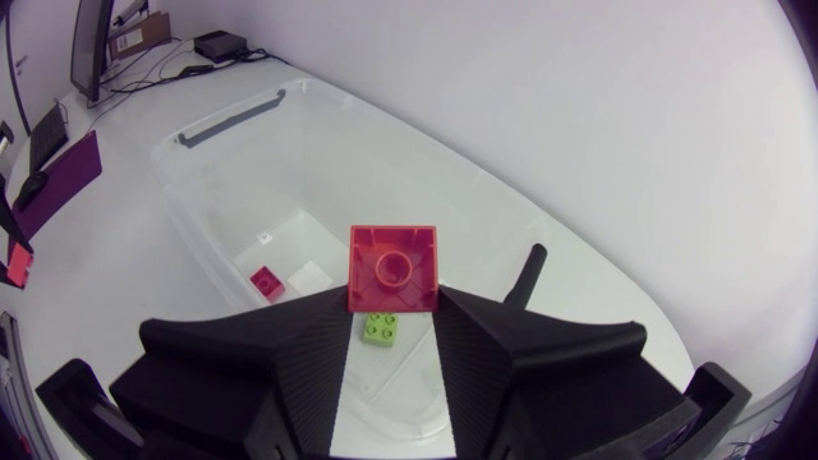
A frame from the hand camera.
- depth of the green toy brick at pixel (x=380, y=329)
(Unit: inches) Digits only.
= 10.9
